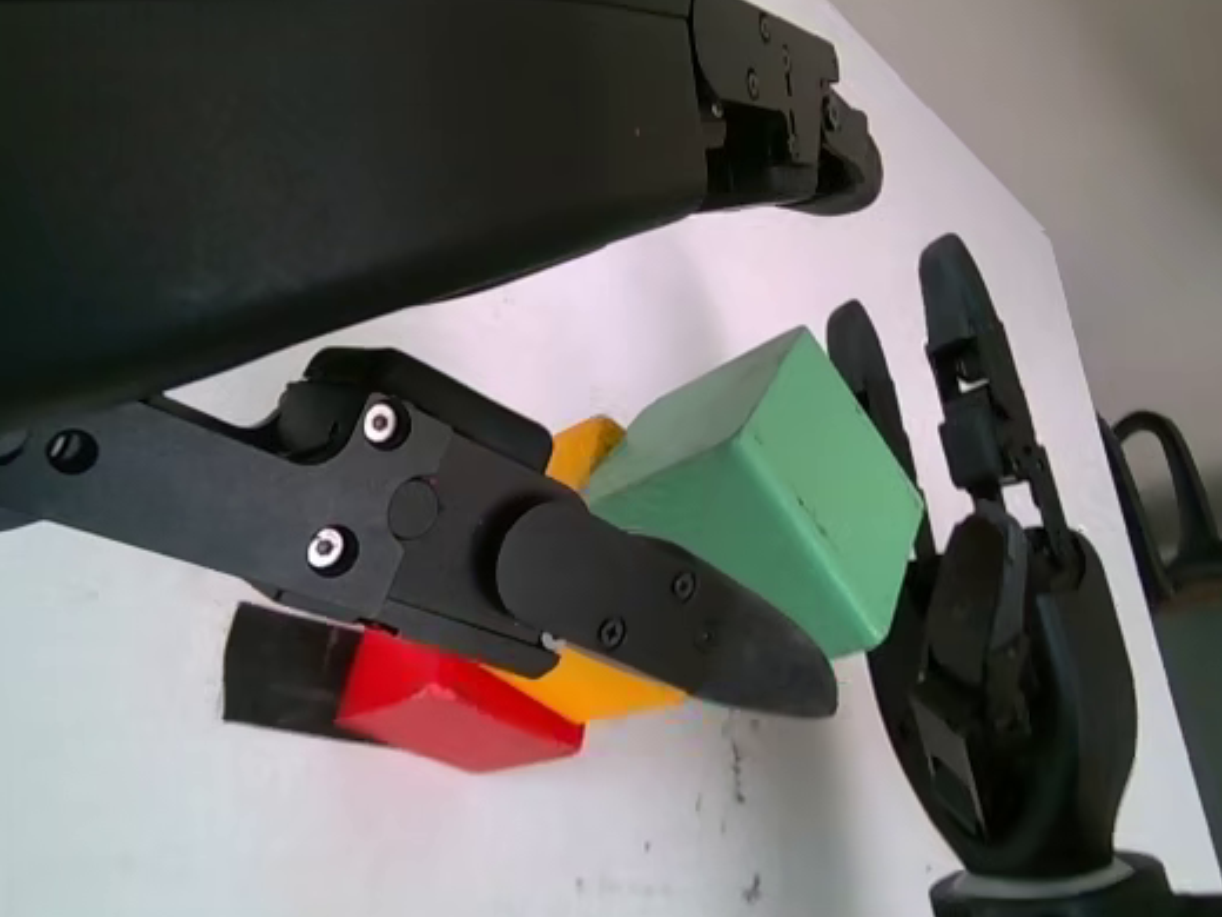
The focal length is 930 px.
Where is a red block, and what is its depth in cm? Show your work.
Location: (417, 699)
Edges: (348, 676), (576, 752)
Span in the image = √((576 − 348)² + (752 − 676)²) = 240 px
Real span ≈ 6.0 cm
Distance from the camera = focal length × real span / span in the image = 930 × 6.0 / 240 = 23.2 cm
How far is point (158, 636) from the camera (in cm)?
20.3
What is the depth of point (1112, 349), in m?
1.11
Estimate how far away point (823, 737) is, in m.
0.38
